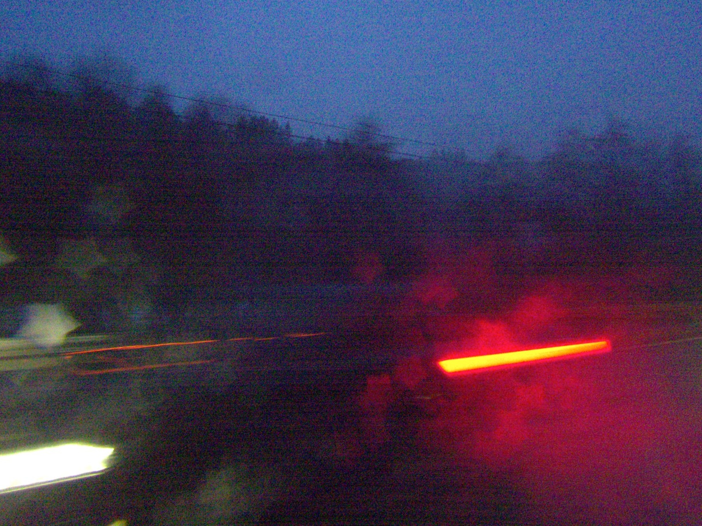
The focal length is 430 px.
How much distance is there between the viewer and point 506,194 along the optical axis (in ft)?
186

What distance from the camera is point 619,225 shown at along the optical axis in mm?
43213

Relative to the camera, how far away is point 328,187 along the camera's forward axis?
28.0 metres

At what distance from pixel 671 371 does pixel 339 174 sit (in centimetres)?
2360

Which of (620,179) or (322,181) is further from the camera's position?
(620,179)

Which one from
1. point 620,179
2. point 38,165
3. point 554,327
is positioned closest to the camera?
point 554,327

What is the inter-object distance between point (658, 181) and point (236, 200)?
35.7 m

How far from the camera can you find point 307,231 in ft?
107

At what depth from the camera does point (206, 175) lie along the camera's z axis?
30.2 m

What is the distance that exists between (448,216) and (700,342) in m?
58.2

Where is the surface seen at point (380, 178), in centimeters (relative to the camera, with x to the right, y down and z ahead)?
(184, -507, 2680)

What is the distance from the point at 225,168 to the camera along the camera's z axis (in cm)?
3133

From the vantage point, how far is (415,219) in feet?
84.8

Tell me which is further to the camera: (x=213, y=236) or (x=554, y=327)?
(x=213, y=236)

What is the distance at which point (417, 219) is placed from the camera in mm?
25559

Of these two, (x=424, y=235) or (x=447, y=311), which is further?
(x=424, y=235)

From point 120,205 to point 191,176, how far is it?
17.3ft

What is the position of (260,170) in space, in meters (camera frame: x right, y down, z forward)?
(-7.72, -7.59, 37.11)

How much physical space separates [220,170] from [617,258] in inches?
1312

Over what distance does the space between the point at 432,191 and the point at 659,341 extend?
201ft

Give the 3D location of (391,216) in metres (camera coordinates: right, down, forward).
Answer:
(2.63, -2.88, 27.79)

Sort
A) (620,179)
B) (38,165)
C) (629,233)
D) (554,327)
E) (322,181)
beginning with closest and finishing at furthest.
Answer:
(554,327) → (38,165) → (322,181) → (620,179) → (629,233)

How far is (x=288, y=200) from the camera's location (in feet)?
128
